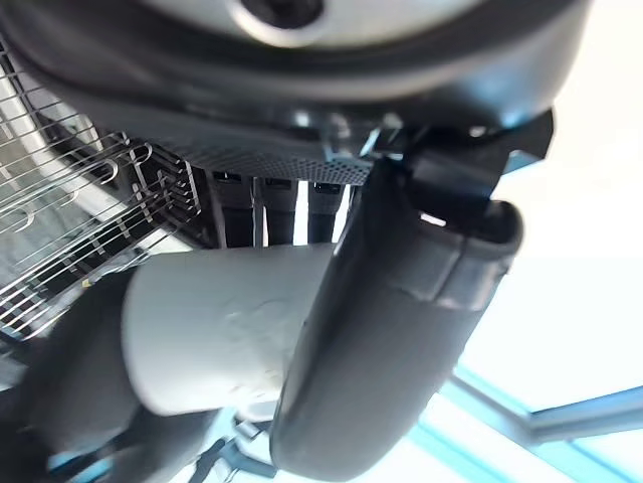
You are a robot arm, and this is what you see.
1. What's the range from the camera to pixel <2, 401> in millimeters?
93 mm.
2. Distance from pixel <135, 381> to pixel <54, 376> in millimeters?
24 mm.
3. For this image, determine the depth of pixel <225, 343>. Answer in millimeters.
101 mm.
